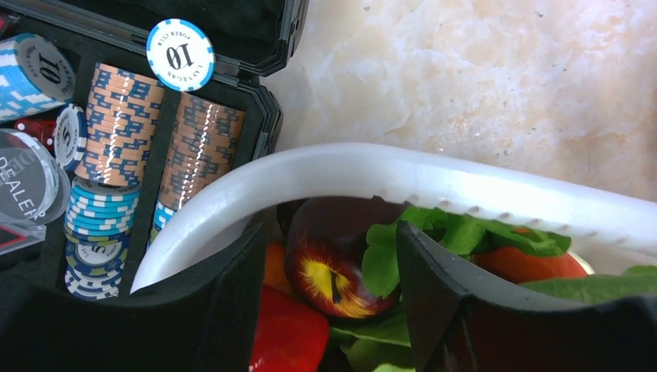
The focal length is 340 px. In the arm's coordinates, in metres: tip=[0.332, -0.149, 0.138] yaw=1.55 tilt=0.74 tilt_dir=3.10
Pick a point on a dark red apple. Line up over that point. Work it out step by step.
Dark red apple: at (334, 263)
Going straight down, the gripper lands at: (333, 221)
Offset right in the picture ≈ 0.000 m
Offset up in the picture ≈ -0.020 m
Picture right, in the arm's axes = (cos(yaw), sin(yaw)) = (cos(1.55), sin(1.55)) = (0.021, 1.000)
Picture up, in the arm's axes = (-sin(yaw), cos(yaw)) = (-1.000, 0.021)
Move = offset right × picture right + offset up × picture up = 0.000 × (0.021, 1.000) + (-0.020) × (-1.000, 0.021) = (0.020, 0.000) m
Target = tip + move = (0.332, -0.149) + (0.020, 0.000) = (0.352, -0.149) m
Length of the move = √(0.020² + 0.000²) = 0.02000 m
Lined up before moving (within 0.02 m)? 0.02000 ≥ 0.02, so no
